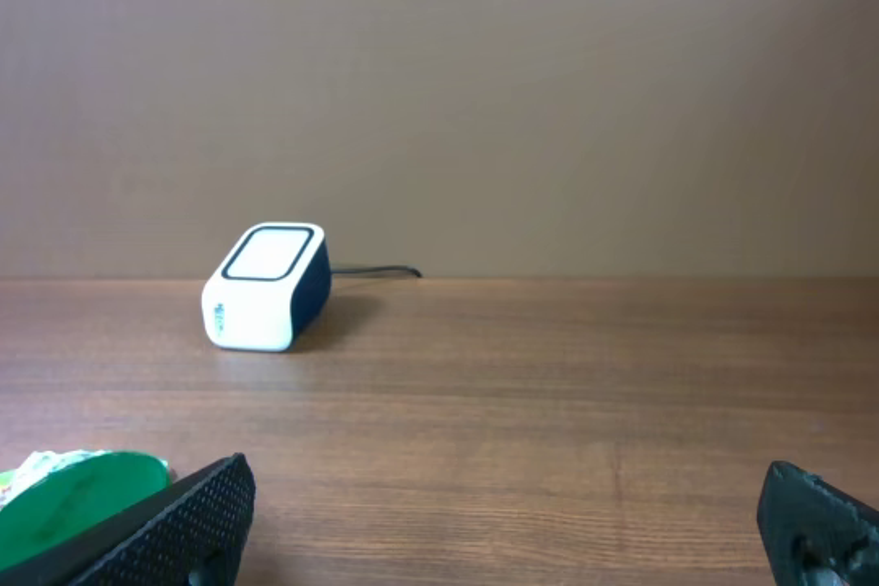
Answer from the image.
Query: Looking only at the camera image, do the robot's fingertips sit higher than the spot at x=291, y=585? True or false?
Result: true
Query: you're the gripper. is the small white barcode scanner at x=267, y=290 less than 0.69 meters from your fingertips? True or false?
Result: true
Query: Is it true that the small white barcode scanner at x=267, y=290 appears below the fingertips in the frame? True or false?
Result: false
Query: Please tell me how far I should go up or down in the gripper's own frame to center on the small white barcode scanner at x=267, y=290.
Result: 0.127 meters down
